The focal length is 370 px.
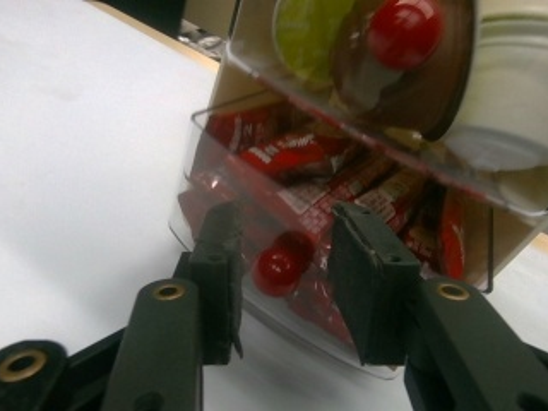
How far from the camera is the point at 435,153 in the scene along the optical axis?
0.406 feet

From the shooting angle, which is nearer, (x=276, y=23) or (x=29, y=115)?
(x=276, y=23)

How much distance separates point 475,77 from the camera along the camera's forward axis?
0.352 feet

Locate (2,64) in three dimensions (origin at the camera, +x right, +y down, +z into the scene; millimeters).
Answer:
(-213, -111, 278)

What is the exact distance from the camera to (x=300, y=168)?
0.16m

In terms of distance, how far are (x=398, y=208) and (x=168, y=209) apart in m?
0.13

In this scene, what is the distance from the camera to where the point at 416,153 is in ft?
0.41

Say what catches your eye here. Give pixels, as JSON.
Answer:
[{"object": "small red ball knob", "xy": [283, 262]}]

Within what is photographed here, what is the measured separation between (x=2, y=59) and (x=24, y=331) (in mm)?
252

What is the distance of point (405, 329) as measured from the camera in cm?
7.4

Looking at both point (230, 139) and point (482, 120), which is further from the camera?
point (230, 139)

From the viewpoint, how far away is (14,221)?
0.572 ft

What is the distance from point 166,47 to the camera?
419 mm

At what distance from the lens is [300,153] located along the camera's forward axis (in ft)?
0.53

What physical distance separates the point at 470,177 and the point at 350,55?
5.5 centimetres

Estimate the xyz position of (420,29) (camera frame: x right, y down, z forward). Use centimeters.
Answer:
(3.3, -4.0, 8.7)

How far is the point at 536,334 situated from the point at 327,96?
0.23 m

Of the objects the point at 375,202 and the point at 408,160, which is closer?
the point at 408,160
